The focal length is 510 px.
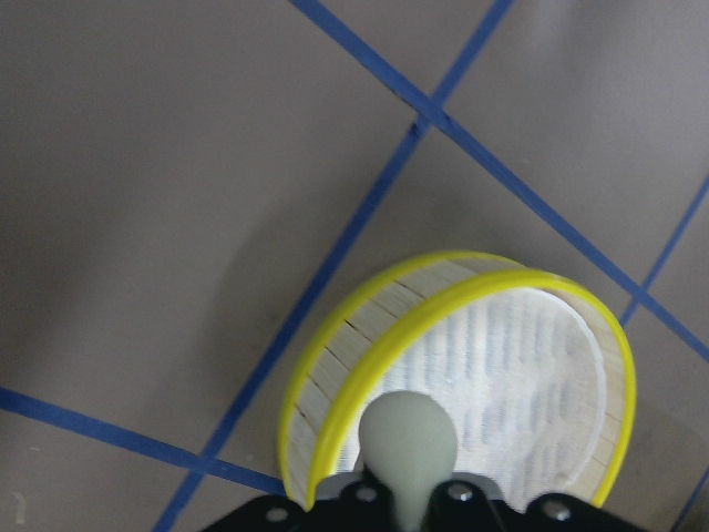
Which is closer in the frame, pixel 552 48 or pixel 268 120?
pixel 268 120

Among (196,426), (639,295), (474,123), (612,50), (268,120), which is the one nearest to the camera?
(268,120)

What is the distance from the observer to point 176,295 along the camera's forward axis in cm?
26.1

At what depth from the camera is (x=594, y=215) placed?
365 millimetres

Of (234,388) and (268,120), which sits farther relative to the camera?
(234,388)

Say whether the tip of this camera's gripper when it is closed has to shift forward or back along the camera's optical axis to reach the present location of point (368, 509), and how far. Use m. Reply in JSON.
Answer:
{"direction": "back", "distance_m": 0.050}

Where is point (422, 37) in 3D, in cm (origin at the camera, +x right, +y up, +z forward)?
(3.5, 12.5, 28.2)

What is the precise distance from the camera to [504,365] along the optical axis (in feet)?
1.080

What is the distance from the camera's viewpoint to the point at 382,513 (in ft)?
0.360

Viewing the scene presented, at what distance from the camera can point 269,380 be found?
29.2 cm

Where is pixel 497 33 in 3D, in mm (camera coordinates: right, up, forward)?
(81, 135, 300)

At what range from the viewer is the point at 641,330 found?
41.7 cm

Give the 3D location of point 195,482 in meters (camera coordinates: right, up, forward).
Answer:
(-0.092, -0.123, 0.288)

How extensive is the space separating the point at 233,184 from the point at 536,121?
0.640 feet

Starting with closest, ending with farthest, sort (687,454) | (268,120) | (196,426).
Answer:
(268,120)
(196,426)
(687,454)

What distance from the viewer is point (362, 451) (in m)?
0.149

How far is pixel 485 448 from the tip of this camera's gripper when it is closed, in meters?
0.208

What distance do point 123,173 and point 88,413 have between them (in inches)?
4.79

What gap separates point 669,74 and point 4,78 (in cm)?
40.2

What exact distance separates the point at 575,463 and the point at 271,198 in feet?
0.919

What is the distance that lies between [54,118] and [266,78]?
96 millimetres

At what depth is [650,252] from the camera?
398 mm

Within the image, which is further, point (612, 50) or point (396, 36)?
point (612, 50)

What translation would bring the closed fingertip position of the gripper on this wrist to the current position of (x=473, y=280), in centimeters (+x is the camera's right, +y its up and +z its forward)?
(4.7, 5.0, 10.3)

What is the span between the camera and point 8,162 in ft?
0.718

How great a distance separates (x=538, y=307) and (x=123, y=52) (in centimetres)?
26.3

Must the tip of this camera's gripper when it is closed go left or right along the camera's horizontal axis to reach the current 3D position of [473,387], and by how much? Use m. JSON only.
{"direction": "right", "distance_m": 0.061}
